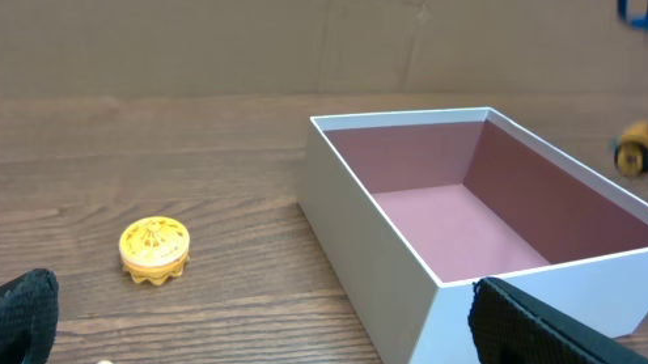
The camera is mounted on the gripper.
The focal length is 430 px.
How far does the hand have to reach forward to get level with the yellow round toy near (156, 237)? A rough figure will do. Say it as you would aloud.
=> One hundred eighty-three millimetres.
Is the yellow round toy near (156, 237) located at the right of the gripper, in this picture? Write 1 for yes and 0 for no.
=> 0
